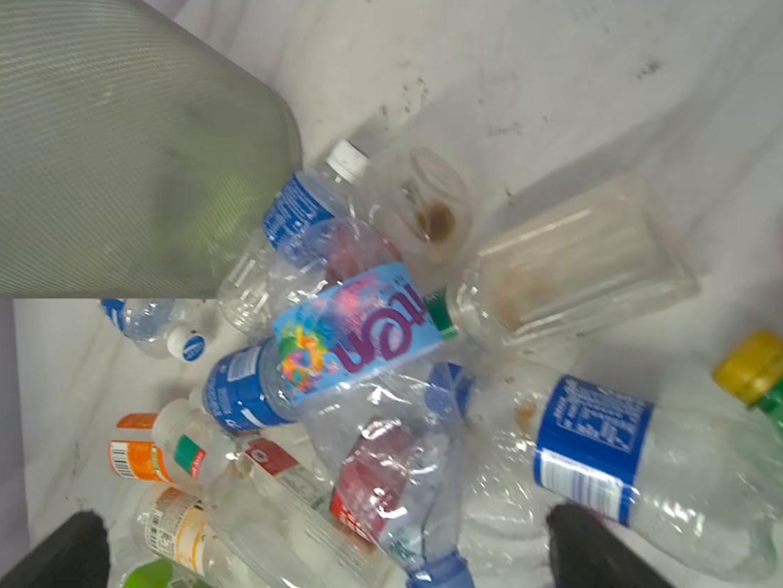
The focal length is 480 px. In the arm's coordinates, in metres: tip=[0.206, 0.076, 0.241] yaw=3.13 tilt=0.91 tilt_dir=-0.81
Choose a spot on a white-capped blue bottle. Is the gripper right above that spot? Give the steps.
White-capped blue bottle: at (163, 324)
Spot straight below the gripper: (563, 410)
Error right in the image ~ -0.374 m
Error up in the image ~ 0.040 m
Image right, in the arm's axes = (cos(yaw), sin(yaw)) = (cos(3.13), sin(3.13)) = (-1.000, 0.012)
Image up, in the arm's axes = (-sin(yaw), cos(yaw)) = (-0.012, -1.000)
Move = error right * image right + error up * image up = -0.374 * (-1.000, 0.012) + 0.040 * (-0.012, -1.000) = (0.374, -0.044) m
Target = tip + move = (0.206, 0.076) + (0.374, -0.044) = (0.580, 0.032) m
Distance to move = sqrt(0.374**2 + (-0.044)**2) = 0.377 m
Lined up (within 0.02 m)? 0.377 >= 0.02, so no
